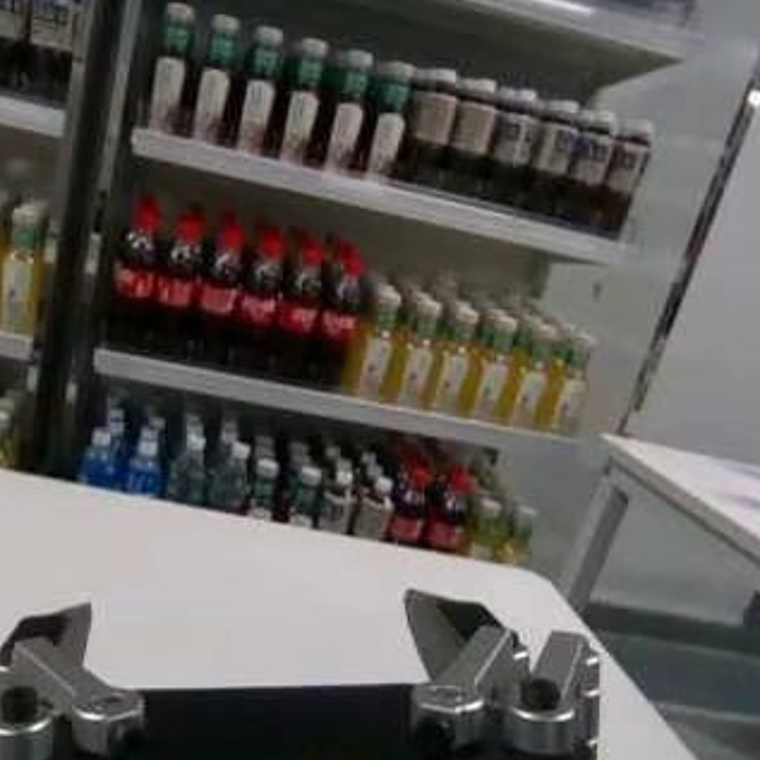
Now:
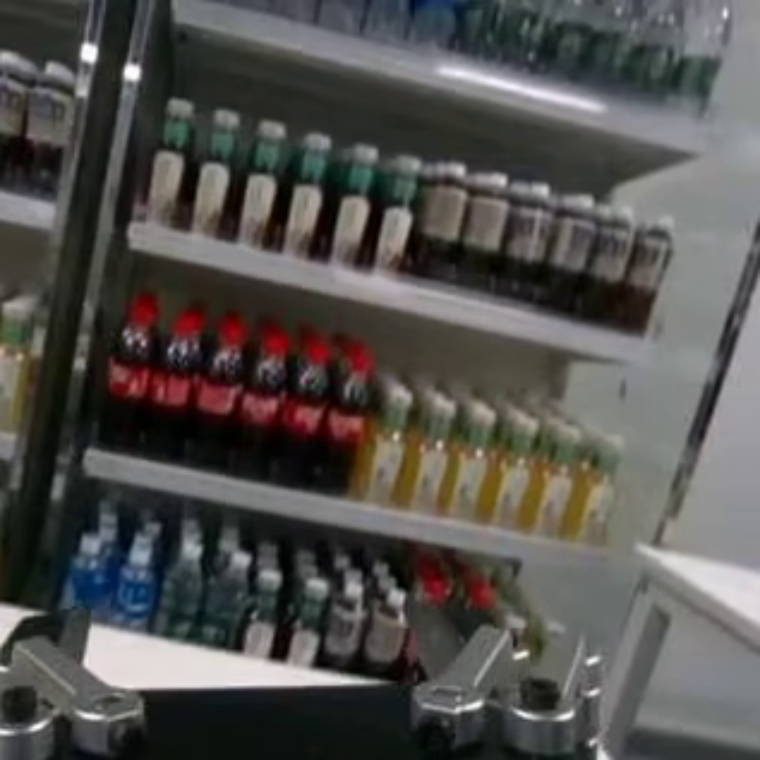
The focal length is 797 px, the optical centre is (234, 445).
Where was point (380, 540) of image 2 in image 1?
[368, 431]
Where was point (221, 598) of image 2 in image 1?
[222, 486]
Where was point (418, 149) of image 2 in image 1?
[409, 54]
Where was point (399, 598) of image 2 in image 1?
[385, 484]
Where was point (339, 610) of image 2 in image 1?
[330, 495]
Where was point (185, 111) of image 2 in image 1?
[186, 15]
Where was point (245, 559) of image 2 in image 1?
[244, 450]
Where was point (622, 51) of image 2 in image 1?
out of view
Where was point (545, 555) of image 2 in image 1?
[520, 444]
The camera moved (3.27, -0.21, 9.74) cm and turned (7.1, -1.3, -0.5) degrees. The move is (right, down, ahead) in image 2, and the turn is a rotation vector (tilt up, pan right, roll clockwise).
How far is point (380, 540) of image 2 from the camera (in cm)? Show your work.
In image 1: (368, 431)
Lens distortion: small
With the camera's turn undone = (368, 431) rotated by (-7.1, 1.3, 0.5) degrees = (387, 532)
Parallax in y = 532 - 540 = -8 px, too small to triangulate
Estimated depth: about 154.4 cm
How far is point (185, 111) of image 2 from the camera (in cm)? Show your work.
In image 1: (186, 15)
Lens distortion: small
With the camera's turn undone = (186, 15) rotated by (-7.1, 1.3, 0.5) degrees = (209, 135)
Parallax in x = 209 - 185 = 24 px
Pixels from centre = 209 - 234 = -25 px
Depth = (focal length * move right - pixels from centre * move ahead) / parallax = (797 * 3.27 - (-25) * 9.74) / 24 = (2606.19 - (-243.5)) / 24 = 2849.69 / 24 = 118.7 cm
